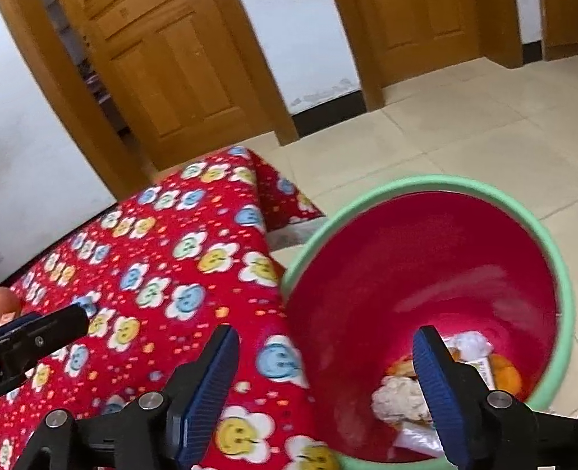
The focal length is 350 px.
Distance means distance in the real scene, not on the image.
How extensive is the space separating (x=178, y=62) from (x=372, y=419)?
1.696 m

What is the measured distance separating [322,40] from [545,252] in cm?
139.6

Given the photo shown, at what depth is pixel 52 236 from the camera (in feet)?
5.527

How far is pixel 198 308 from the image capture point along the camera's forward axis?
0.266 m

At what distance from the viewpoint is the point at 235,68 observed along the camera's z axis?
4.966 ft

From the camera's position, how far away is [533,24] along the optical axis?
50.01 inches

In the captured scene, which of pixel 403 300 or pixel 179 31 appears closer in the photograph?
pixel 403 300

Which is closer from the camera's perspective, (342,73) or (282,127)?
(342,73)

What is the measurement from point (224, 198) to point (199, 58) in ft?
4.708

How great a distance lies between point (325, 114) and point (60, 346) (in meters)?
1.547

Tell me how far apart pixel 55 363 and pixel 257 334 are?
0.827 feet

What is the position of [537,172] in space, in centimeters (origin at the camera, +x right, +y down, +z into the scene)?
(80.8, -21.4, 91.1)

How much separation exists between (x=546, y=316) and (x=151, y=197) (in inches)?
18.36

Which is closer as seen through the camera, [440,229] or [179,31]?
[440,229]

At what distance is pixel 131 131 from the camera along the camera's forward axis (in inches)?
74.42

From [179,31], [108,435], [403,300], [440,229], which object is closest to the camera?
[108,435]

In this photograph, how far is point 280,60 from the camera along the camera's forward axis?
1.345 m

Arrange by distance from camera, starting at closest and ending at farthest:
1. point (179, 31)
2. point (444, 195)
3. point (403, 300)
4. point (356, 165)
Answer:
point (444, 195)
point (403, 300)
point (356, 165)
point (179, 31)

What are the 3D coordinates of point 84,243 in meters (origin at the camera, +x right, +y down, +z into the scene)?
(-0.304, 0.011, 0.450)

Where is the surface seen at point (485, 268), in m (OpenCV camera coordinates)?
(0.193, 0.032, 0.302)

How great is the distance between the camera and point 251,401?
19.4 cm

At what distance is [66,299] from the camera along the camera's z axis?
369 mm

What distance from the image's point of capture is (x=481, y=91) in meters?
1.362
